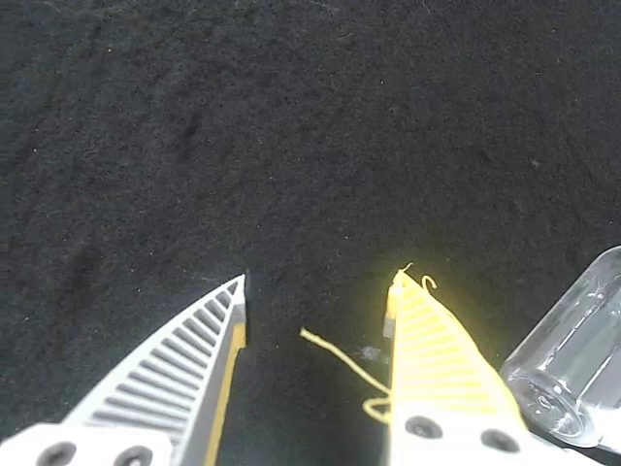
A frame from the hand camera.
Q1. Which is nearer to the camera, would you say: the point at 402,367 or the point at 612,300?
A1. the point at 402,367

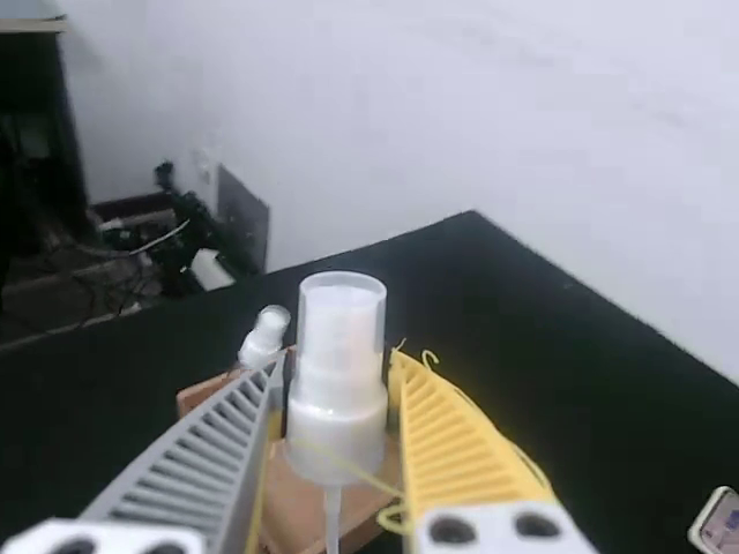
Q2. Which is nearer to the camera, would you say: the point at 495,201 or the point at 692,413?
A2. the point at 692,413

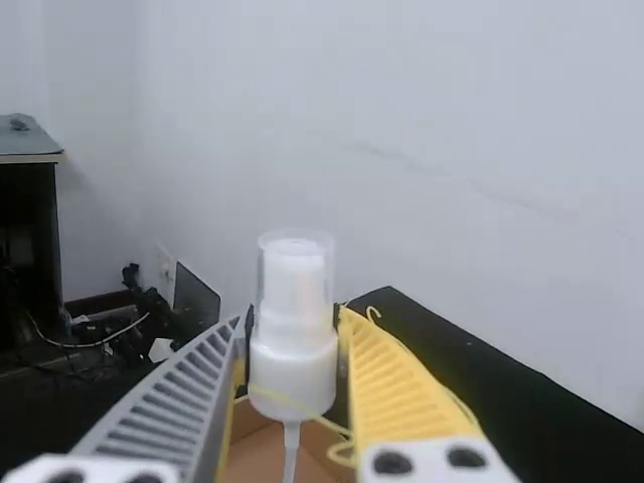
Q3. Which is nearer to the camera, would you say: the point at 165,51 or the point at 440,104?
A3. the point at 440,104

